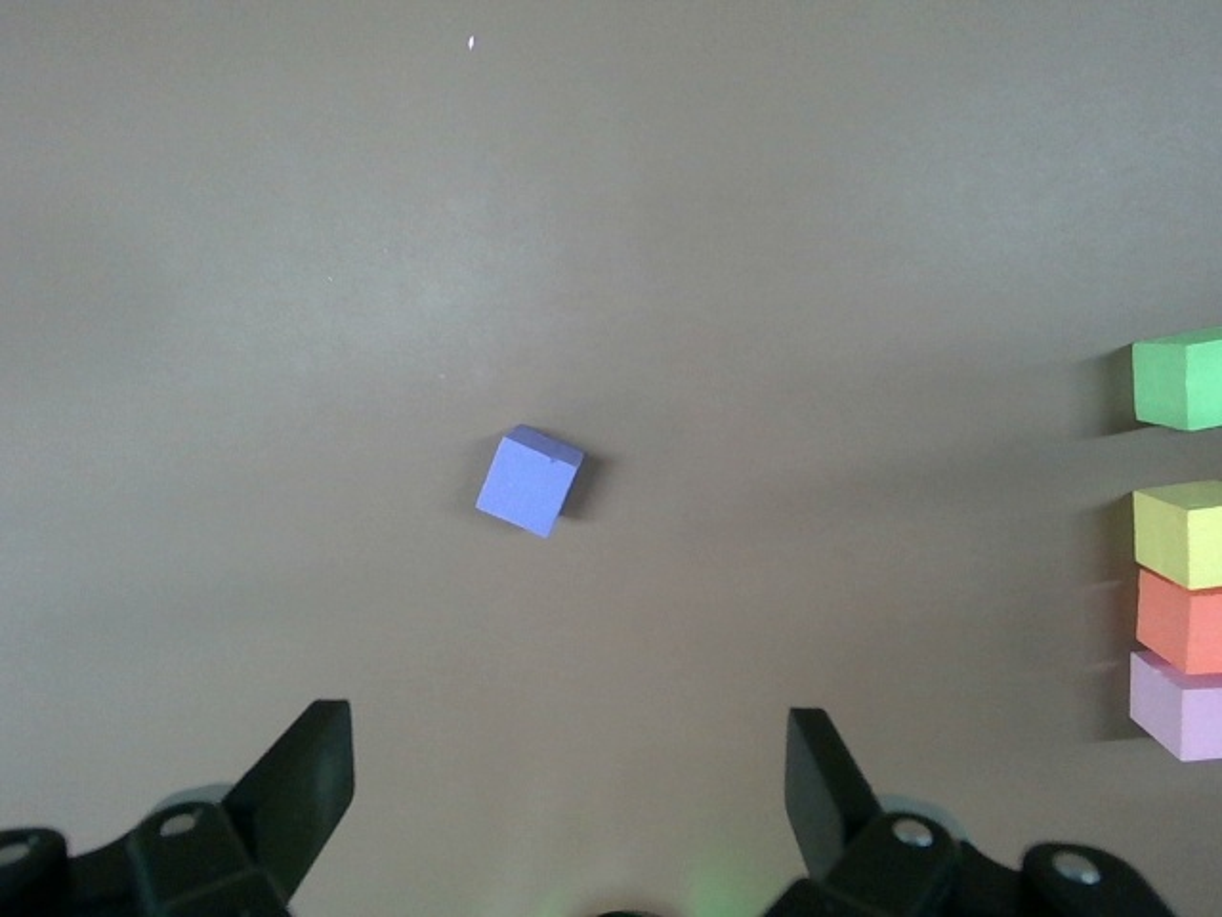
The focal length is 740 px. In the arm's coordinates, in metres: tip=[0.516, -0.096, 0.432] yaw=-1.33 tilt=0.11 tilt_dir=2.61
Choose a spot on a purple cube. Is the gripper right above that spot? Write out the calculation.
Purple cube: pixel (531, 472)
Where the gripper would land: (647, 451)
Gap right in the picture ≈ -0.082 m
Gap up in the picture ≈ -0.006 m
Picture right, in the arm's axes = (cos(yaw), sin(yaw)) = (cos(-1.33), sin(-1.33)) = (0.238, -0.971)
Picture up, in the arm's axes = (-sin(yaw), cos(yaw)) = (0.971, 0.238)
Move = gap right × picture right + gap up × picture up = -0.082 × (0.238, -0.971) + (-0.006) × (0.971, 0.238) = (-0.025, 0.078) m
Target = tip + move = (0.516, -0.096) + (-0.025, 0.078) = (0.491, -0.018) m
Length of the move = √((-0.025)² + 0.078²) = 0.082 m
Lined up (within 0.02 m)? 0.082 ≥ 0.02, so no
